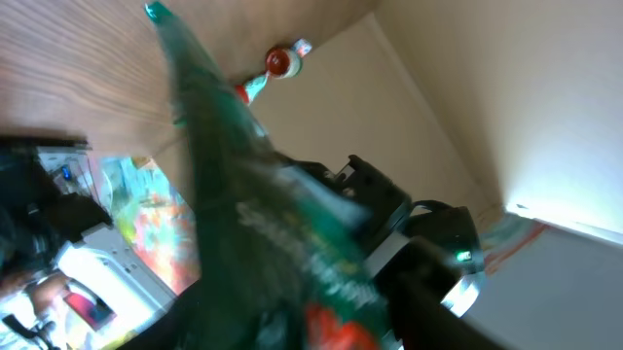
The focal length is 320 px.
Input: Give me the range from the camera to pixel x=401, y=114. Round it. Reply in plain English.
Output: From the viewpoint of this photo, pixel x=401, y=114 is 94 cm away.
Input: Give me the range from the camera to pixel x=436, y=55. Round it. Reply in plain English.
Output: From the viewpoint of this photo, pixel x=436, y=55 is 78 cm away.
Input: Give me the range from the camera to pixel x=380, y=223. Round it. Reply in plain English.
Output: From the viewpoint of this photo, pixel x=380, y=223 is 20 cm away.
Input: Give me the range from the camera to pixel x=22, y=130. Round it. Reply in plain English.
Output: From the viewpoint of this photo, pixel x=22, y=130 is 40 cm away.
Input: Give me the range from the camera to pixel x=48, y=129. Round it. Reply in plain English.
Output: From the viewpoint of this photo, pixel x=48, y=129 is 43 cm away.
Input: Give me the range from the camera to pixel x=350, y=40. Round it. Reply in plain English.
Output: From the viewpoint of this photo, pixel x=350, y=40 is 90 cm away.
